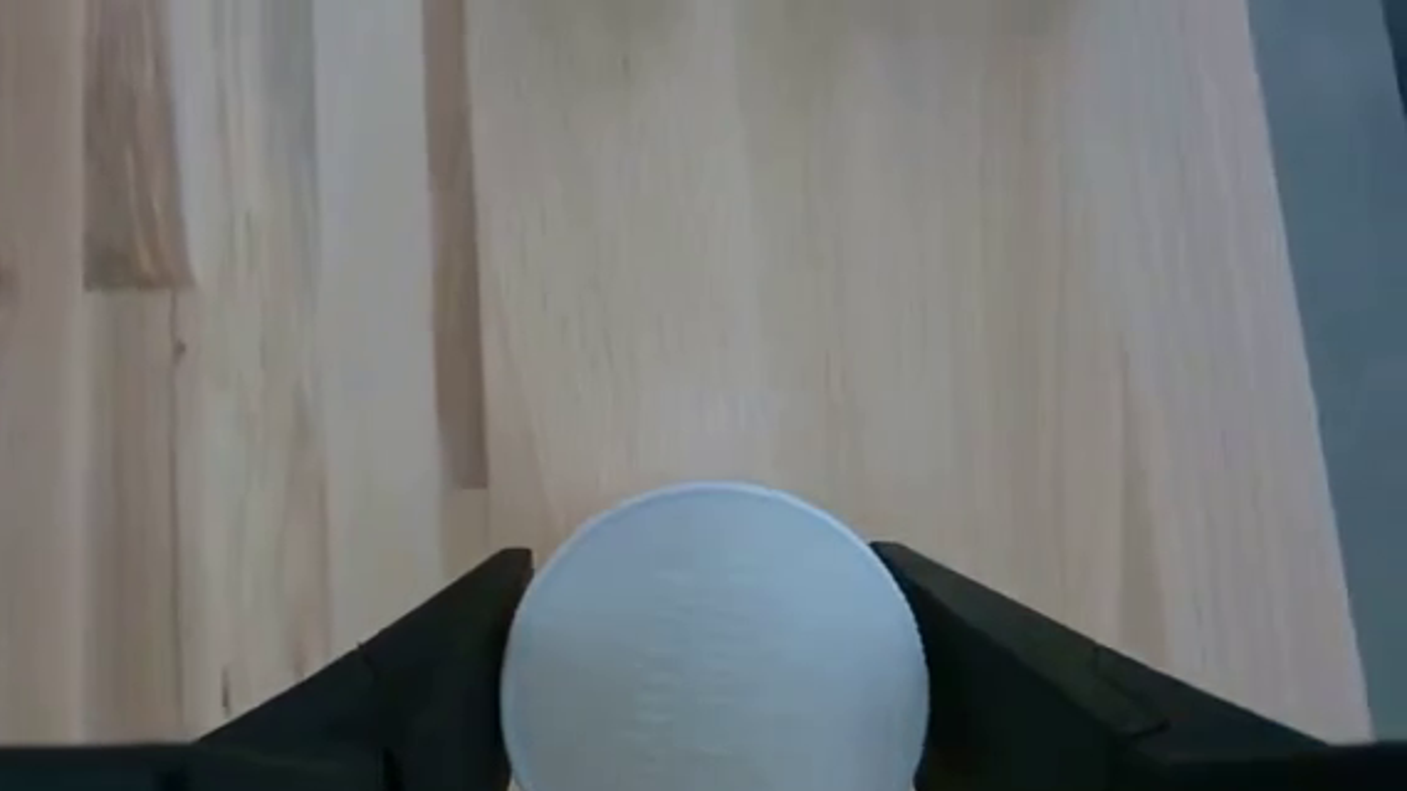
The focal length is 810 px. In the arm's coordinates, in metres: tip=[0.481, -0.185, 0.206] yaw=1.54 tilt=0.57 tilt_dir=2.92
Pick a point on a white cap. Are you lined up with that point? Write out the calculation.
White cap: pixel (555, 678)
Where the gripper would land: (700, 581)
Offset right in the picture ≈ -0.020 m
Offset up in the picture ≈ -0.011 m
Picture right, in the arm's axes = (cos(yaw), sin(yaw)) = (cos(1.54), sin(1.54)) = (0.031, 1.000)
Picture up, in the arm's axes = (-sin(yaw), cos(yaw)) = (-1.000, 0.031)
Move = offset right × picture right + offset up × picture up = -0.020 × (0.031, 1.000) + (-0.011) × (-1.000, 0.031) = (0.010, -0.020) m
New position = tip + move = (0.481, -0.185) + (0.010, -0.020) = (0.491, -0.205) m
Distance to move = √(0.010² + (-0.020)²) = 0.022 m
Lined up (within 0.02 m)? 0.022 ≥ 0.02, so no
